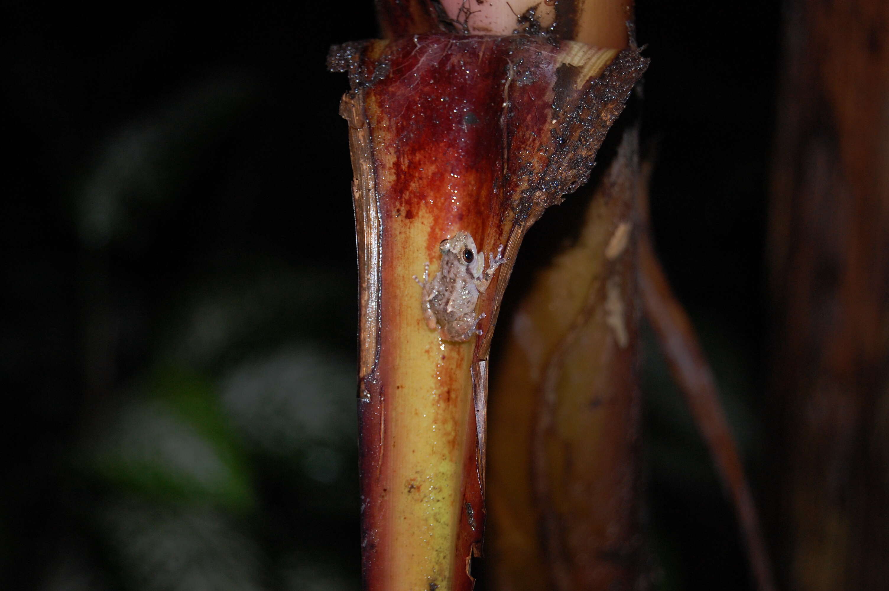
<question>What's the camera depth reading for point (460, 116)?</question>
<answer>189 millimetres from the camera.</answer>
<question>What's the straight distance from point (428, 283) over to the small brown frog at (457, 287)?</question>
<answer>Best guess: 6 millimetres.</answer>
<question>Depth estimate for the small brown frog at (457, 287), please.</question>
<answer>The small brown frog at (457, 287) sits about 188 millimetres away.</answer>
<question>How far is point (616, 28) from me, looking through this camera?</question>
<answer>It's about 201 millimetres away.</answer>
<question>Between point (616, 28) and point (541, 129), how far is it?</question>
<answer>roughly 30 millimetres</answer>
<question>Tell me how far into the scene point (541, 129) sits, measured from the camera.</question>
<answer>195 millimetres or so.</answer>
